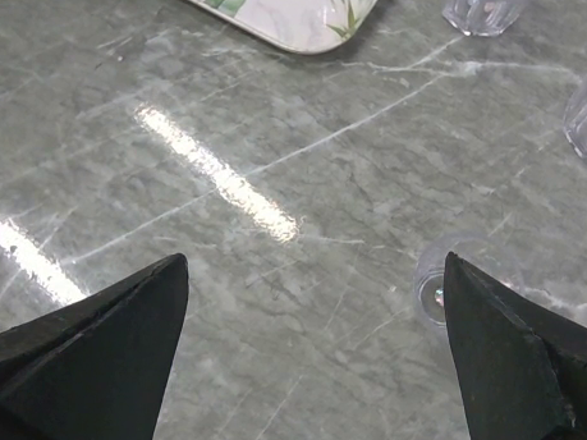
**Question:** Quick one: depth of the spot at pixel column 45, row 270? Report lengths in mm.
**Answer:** 372

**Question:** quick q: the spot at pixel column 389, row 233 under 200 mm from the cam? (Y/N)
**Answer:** N

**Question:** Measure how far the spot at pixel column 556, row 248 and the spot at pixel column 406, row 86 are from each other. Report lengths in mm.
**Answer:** 168

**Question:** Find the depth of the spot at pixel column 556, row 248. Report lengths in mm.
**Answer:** 350

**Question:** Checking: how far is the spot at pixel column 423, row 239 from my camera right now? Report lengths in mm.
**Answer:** 359

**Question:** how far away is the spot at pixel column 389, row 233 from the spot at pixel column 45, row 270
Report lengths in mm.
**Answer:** 248

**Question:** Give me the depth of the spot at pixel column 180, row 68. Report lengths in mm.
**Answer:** 408

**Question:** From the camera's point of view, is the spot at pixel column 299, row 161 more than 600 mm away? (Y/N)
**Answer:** N

